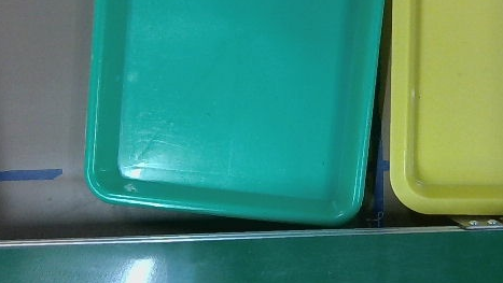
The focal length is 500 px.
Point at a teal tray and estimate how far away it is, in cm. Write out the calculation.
Position in the image: (237, 28)
Opposite edges: (93, 49), (374, 73)
Span in the image = √((374 - 93)² + (73 - 49)²) = 282 px
Physical span ≈ 24.9 cm
Distance from the camera = focal length · physical span / span in the image = 500 · 24.9 / 282 = 44.1 cm
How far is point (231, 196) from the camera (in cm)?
46.4
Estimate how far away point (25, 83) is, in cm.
47.4
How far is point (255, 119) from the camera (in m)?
0.465
